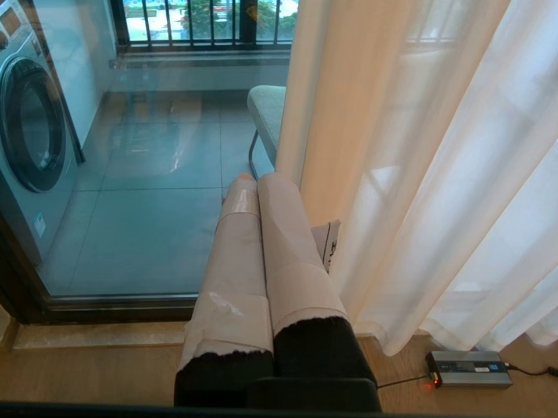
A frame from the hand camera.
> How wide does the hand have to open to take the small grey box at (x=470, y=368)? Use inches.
4.1
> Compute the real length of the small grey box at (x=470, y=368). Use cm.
23.7
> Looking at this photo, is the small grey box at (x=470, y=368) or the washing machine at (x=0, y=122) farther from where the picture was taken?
small grey box
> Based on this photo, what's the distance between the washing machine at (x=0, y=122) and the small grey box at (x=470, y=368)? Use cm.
147.7
